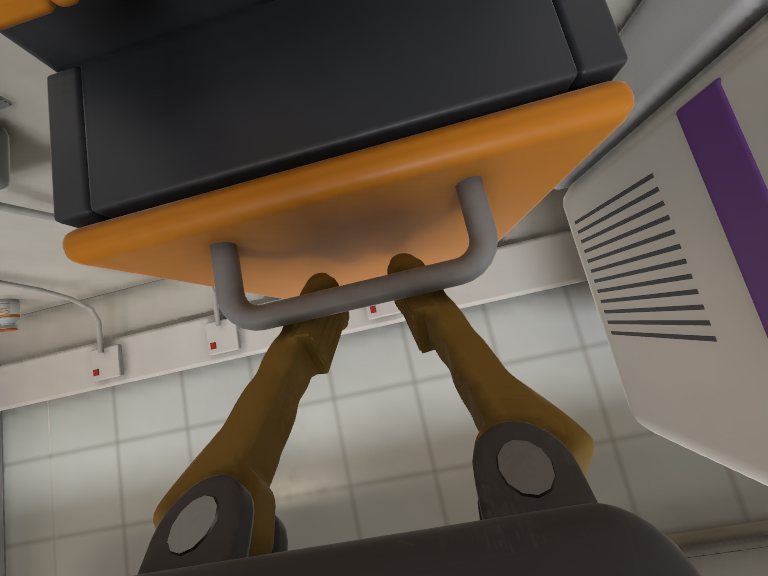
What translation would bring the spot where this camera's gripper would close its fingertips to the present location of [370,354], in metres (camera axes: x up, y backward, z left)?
(-0.122, -0.380, 0.017)

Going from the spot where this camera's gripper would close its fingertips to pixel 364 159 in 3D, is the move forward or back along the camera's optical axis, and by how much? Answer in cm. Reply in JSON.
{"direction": "back", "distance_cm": 4.6}

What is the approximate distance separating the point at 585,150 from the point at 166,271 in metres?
0.18

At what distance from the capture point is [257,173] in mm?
98

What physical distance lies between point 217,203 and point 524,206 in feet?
0.46

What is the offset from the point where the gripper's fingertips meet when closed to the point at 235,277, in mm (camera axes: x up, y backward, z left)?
(5, 27, 50)

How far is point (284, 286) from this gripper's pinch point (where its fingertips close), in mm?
99

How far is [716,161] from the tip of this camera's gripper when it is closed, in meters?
0.24

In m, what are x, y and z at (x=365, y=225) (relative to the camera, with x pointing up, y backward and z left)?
(0.028, -0.124, 0.008)

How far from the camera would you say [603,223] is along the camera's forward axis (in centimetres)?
28.7

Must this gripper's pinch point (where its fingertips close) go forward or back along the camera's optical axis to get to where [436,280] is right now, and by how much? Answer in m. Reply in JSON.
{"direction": "back", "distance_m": 0.038}

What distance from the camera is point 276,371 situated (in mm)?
90

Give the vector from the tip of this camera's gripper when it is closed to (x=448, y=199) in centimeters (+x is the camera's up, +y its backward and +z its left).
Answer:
(3.8, 2.0, -3.5)

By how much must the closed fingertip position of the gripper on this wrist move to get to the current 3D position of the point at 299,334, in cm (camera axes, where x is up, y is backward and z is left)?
(-1.6, 3.5, 2.2)

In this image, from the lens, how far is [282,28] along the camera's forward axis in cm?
9.8

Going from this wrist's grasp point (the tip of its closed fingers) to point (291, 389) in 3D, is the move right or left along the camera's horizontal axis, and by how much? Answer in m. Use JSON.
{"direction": "left", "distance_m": 0.023}

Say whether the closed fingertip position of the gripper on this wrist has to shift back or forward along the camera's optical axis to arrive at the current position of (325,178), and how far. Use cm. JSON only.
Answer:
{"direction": "back", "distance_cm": 4.5}

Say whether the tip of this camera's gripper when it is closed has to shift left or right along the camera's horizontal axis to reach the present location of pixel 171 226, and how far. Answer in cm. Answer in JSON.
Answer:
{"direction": "left", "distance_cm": 6.5}

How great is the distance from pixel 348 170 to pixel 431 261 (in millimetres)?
157

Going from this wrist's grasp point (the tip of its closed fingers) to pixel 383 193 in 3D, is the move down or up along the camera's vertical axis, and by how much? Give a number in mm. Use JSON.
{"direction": "up", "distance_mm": 34}
